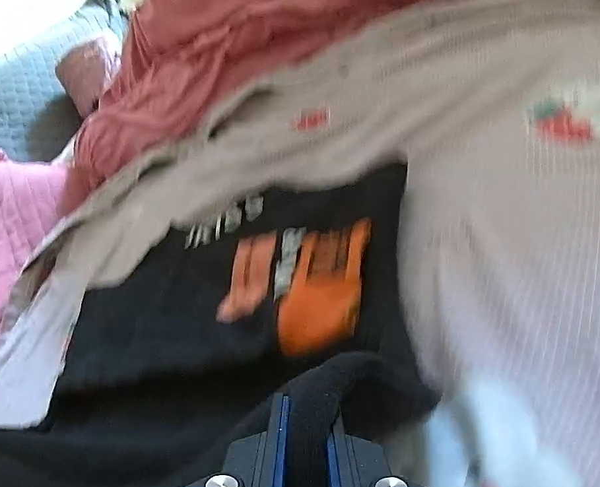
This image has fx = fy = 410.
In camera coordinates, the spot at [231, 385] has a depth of 0.247 meters.
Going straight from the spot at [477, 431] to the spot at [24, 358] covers 0.639 meters.
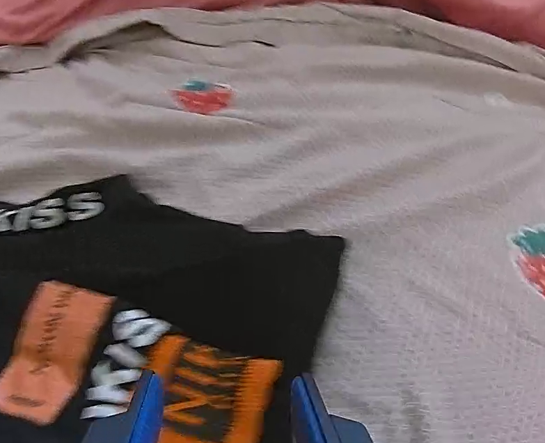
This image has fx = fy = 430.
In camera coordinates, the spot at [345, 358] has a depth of 0.185 meters.
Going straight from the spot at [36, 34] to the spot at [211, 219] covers 0.393 meters.
